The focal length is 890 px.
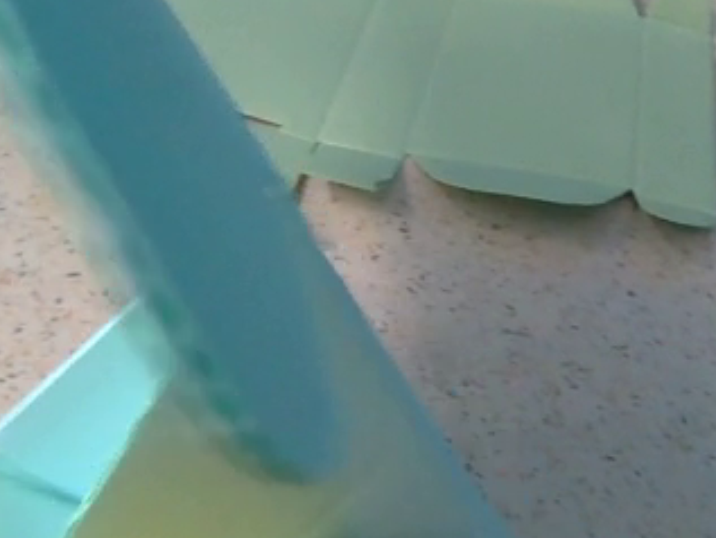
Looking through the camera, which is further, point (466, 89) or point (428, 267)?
point (466, 89)

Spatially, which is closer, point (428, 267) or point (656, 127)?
point (428, 267)

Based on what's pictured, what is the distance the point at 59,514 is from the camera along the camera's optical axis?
9.64 inches

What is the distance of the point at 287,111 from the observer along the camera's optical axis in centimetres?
41.0

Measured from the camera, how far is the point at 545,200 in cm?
37.4

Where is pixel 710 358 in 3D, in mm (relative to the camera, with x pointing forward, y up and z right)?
(329, -35, 137)

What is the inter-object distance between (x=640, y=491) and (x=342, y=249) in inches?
5.82

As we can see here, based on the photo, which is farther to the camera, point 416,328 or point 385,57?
point 385,57

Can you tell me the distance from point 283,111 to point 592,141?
0.14 metres

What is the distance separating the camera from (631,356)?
329 millimetres

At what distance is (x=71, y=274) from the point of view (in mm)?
348

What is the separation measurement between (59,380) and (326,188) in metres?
0.16

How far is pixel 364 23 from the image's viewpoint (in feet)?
1.50

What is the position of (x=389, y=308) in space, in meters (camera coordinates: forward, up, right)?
(0.341, -0.015, 0.013)

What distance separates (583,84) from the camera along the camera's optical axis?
426mm

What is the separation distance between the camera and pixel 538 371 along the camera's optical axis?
0.32 m

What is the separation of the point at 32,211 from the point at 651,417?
25.1cm

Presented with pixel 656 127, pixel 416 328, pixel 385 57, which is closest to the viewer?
pixel 416 328

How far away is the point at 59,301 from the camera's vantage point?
340 mm

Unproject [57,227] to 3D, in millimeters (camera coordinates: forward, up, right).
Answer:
(363, 16, -115)

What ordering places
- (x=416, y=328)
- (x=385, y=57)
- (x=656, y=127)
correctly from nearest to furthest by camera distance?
(x=416, y=328) → (x=656, y=127) → (x=385, y=57)

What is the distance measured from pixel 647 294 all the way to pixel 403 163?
0.397ft

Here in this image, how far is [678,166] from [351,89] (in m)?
0.16
